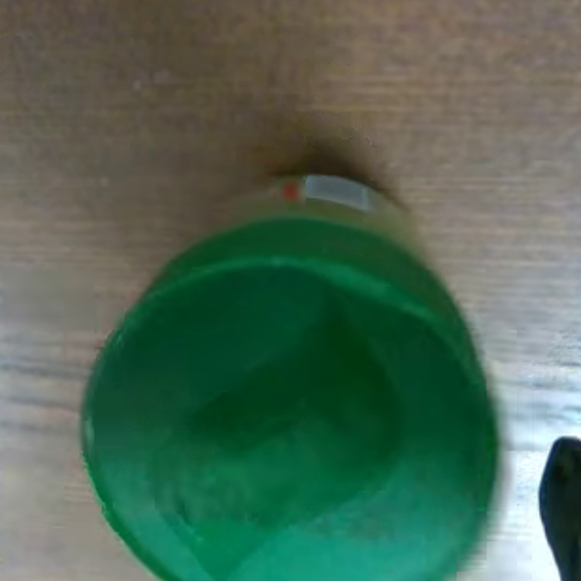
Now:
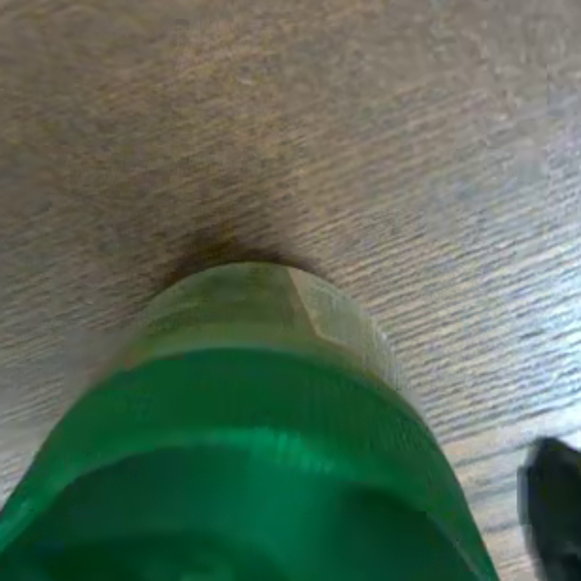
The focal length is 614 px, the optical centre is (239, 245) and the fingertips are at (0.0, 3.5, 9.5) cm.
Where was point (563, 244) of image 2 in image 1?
out of view
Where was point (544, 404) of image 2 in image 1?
[575, 359]
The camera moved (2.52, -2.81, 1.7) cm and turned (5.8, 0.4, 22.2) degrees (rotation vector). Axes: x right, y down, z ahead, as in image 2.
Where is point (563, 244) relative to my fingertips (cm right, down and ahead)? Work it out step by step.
Match in image 1: out of view, so can't triangulate
Depth ≈ 14.1 cm
Right of the camera = (x - centre x) · depth / focal length = (563 - 239) · 14.1 / 614 = 7.4 cm
Down from the camera = (y - centre y) · depth / focal length = (244 - 245) · 14.1 / 614 = 0.0 cm
From the fingertips = (right, down, depth) - fingertips = (7.4, 0.0, 14.1) - (0.0, 3.5, 9.5) = (7.4, -3.5, 4.6) cm
Between the fingers? no
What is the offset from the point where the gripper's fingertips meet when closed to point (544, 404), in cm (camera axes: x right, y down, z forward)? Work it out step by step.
Match in image 1: (575, 359)
Lens distortion: small
Corrected for the turn = (575, 359) rotated by (-5.8, -0.4, -22.2) degrees = (604, 285)
Shift in y = 285 - 404 = -119 px
Pixels from centre = 285 - 245 = 40 px
Depth = (focal length · move down - pixels from centre · move ahead) / shift = (614 · (-2.81) - 40 · 1.7) / (-119) = (-1725.34 - 68) / (-119) = -1793.34 / (-119) = 15.1 cm
Right of the camera = (x - centre x) · depth / focal length = (544 - 239) · 15.1 / 614 = 7.5 cm
Down from the camera = (y - centre y) · depth / focal length = (404 - 245) · 15.1 / 614 = 3.9 cm
From the fingertips = (right, down, depth) - fingertips = (7.5, 3.9, 15.1) - (0.0, 3.5, 9.5) = (7.5, 0.4, 5.6) cm
Between the fingers? no
